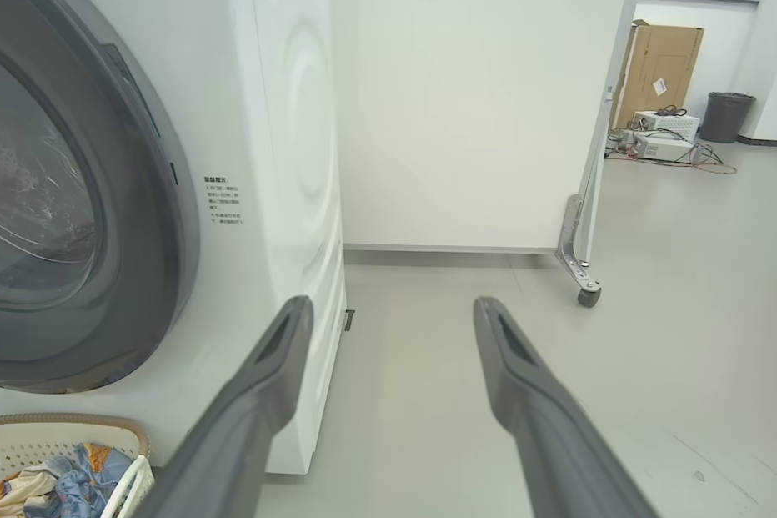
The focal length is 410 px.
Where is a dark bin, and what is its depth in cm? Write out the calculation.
Position in the image: (729, 115)
Edges: (705, 112), (744, 122)
Size in the image = sqrt((744 - 705)^2 + (122 - 112)^2) = 40 px
Actual size: about 22.3 cm
Depth = focal length * actual size / size in the image = 410 * 22.3 / 40 = 228.6 cm
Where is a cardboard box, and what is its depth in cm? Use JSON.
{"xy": [665, 64], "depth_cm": 245.8}
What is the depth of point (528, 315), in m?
0.969
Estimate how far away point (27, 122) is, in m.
0.379
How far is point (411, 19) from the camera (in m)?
0.825
